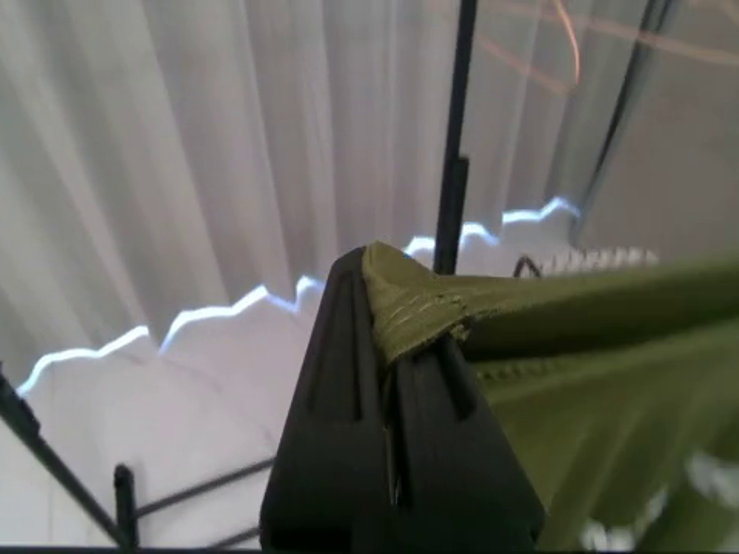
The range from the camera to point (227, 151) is one hundred twenty-six centimetres.
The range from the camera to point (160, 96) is one hundred eleven centimetres.
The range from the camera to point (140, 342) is one hundred forty-six centimetres.
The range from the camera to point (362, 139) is one hundred forty-two centimetres.
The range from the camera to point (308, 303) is one hundred fifty-nine centimetres.
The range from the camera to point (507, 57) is one hundred forty-six centimetres.
